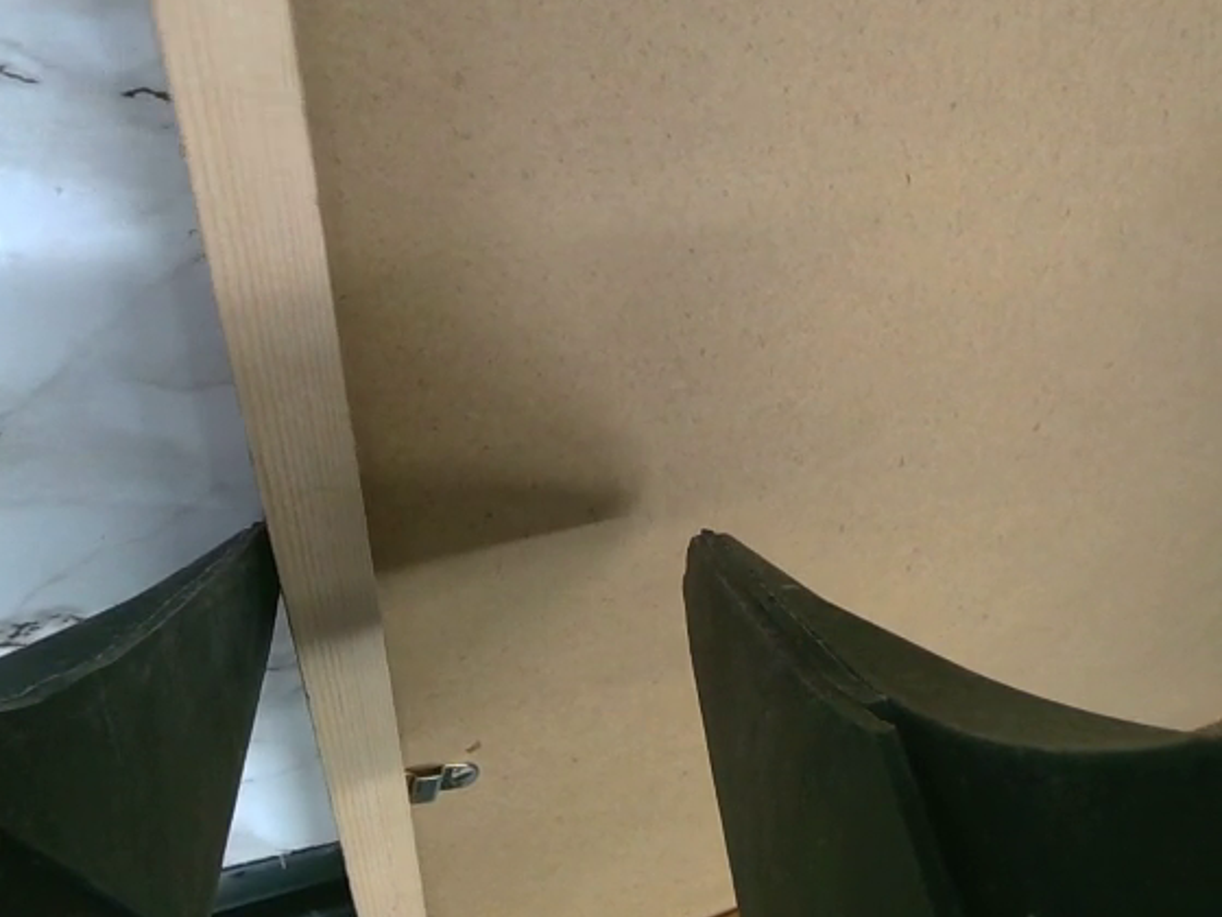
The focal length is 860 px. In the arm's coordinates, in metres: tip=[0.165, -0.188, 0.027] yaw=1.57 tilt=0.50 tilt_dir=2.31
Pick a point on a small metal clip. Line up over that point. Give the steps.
Small metal clip: at (428, 780)
Spot straight below the gripper: (470, 517)
Offset right in the image: about -0.013 m
Offset up in the image: about -0.067 m
Image right, in the arm's axes = (cos(yaw), sin(yaw)) = (cos(1.57), sin(1.57)) = (0.001, 1.000)
Image up, in the arm's axes = (-sin(yaw), cos(yaw)) = (-1.000, 0.001)
Move = offset right * image right + offset up * image up = -0.013 * (0.001, 1.000) + (-0.067) * (-1.000, 0.001) = (0.067, -0.013) m
Goal = tip + move = (0.165, -0.188) + (0.067, -0.013) = (0.232, -0.201) m
Length of the move = sqrt(0.067^2 + (-0.013)^2) = 0.068 m
Lined up already (within 0.02 m)? 0.068 >= 0.02, so no
